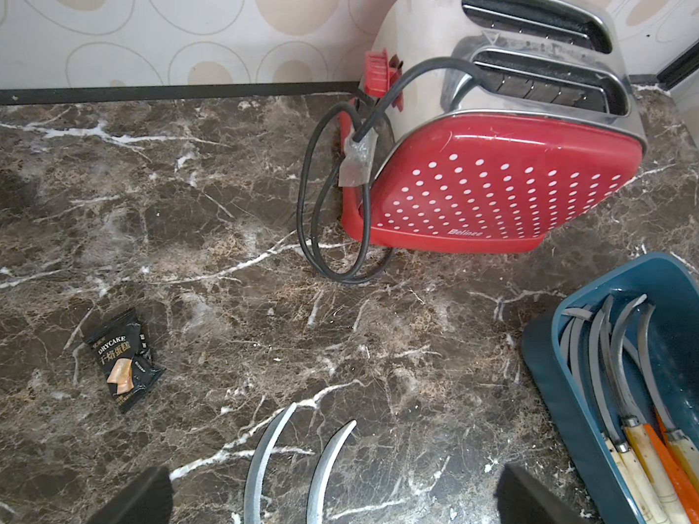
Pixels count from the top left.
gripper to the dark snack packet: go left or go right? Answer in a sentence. From the hand's current position, the dark snack packet is to the left.
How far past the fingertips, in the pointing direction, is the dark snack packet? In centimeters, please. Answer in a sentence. Moving straight along its axis, the tool tip reaches the level of the dark snack packet after 20.0 centimetres.
